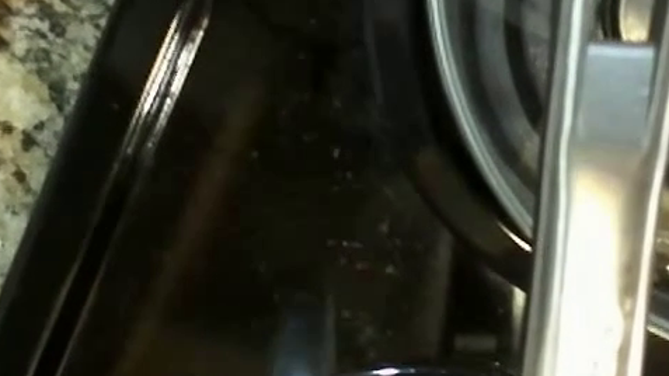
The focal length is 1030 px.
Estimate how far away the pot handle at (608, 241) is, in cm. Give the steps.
True span ≈ 2.0 cm
Edges: (537, 233), (654, 247)
Span in the image = sqrt((654 - 537)^2 + (247 - 233)^2) = 118 px
Depth = focal length * true span / span in the image = 1030 * 2.0 / 118 = 17.5 cm
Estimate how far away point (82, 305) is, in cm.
29.9
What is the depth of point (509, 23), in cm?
26.6
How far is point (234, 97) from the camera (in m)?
0.282
